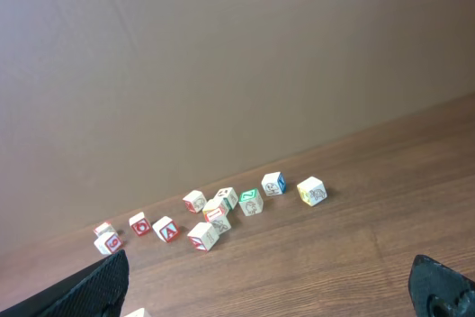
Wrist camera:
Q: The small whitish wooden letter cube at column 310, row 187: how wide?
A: 1.5 in
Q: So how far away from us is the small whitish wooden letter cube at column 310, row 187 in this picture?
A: 17.5 in
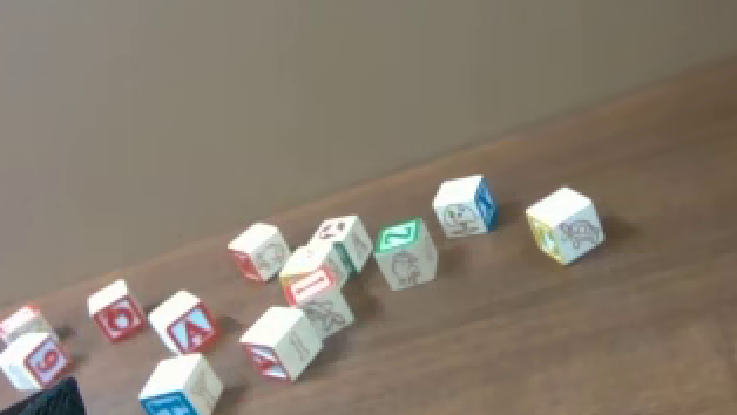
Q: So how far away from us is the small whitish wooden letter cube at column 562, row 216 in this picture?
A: 17.5 in
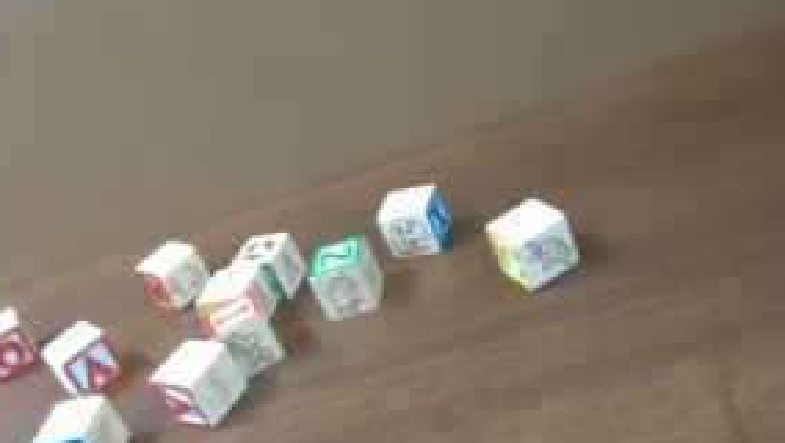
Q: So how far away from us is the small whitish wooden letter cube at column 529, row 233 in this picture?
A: 17.5 in
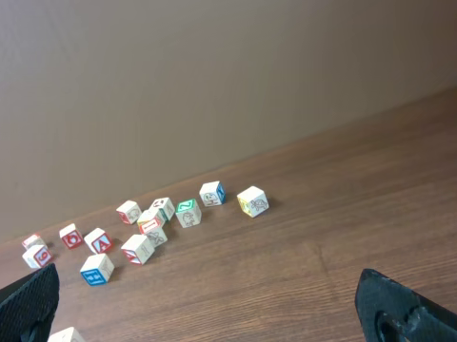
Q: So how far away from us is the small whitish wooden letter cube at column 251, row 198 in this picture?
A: 17.5 in
